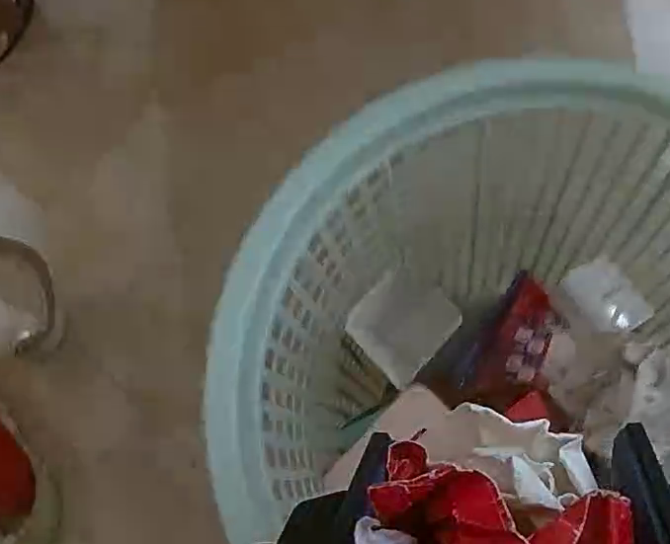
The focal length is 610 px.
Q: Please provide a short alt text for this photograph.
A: A gripper holds crumpled red and white material over a basket containing assorted discarded items.
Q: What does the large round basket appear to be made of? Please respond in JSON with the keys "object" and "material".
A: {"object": "basket", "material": "plastic"}
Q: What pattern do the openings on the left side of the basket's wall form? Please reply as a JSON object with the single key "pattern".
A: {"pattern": "grid of small rectangular holes"}
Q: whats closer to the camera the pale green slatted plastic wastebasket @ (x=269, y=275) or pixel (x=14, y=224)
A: pale green slatted plastic wastebasket @ (x=269, y=275)
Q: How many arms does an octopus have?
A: Eight arms.
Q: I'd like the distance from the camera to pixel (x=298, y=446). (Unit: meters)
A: 0.221
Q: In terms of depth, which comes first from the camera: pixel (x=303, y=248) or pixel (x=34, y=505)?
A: pixel (x=303, y=248)
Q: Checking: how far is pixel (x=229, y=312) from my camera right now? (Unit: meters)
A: 0.189
